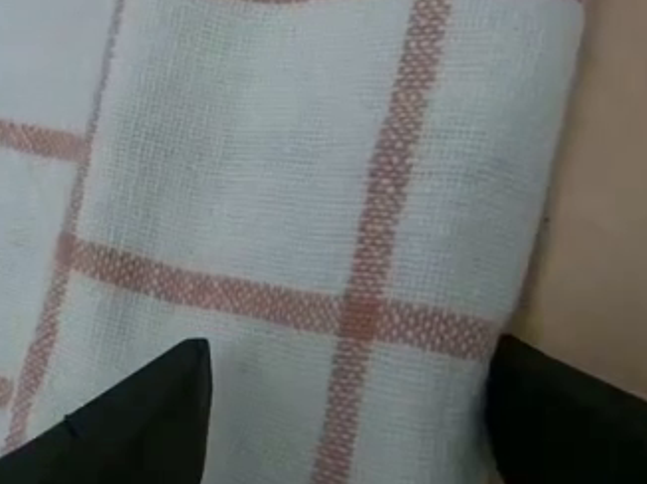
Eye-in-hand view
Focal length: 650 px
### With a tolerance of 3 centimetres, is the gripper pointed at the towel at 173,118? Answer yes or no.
No

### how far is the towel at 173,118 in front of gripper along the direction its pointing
3.1 centimetres

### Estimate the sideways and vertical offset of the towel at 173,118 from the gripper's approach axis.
3.4 centimetres to the left, then 3.9 centimetres up

